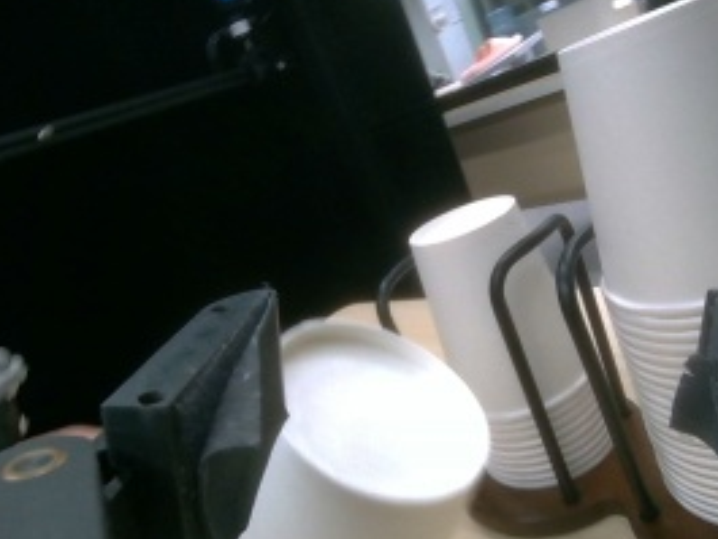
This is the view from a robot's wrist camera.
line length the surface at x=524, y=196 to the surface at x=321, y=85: 81 cm.
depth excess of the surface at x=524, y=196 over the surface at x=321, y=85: 43 cm.
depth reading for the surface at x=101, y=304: 146 cm.
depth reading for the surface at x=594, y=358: 21 cm.
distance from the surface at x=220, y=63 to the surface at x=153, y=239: 47 cm.
